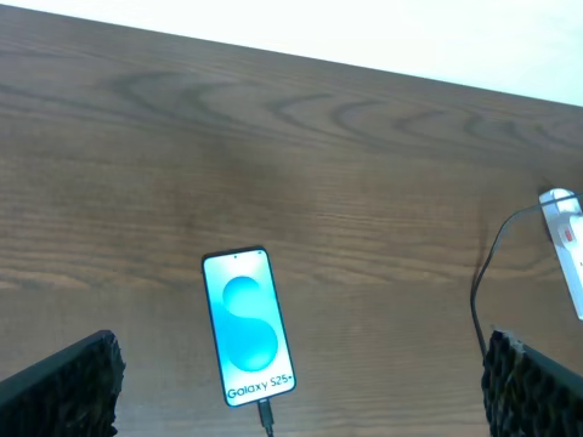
camera range to the point at [34, 389] - 7.0 centimeters
depth of the point at [265, 406] - 40.7 centimeters
range to the point at [33, 244] - 41.2 centimeters
the point at [34, 389] ↔ the point at [265, 406] distance - 37.5 centimeters
measured depth of the point at [324, 396] - 43.0 centimeters
the point at [0, 279] depth (from camera) - 39.3 centimeters
farther from viewpoint the point at [85, 404] vs the point at [392, 202] - the point at [392, 202]
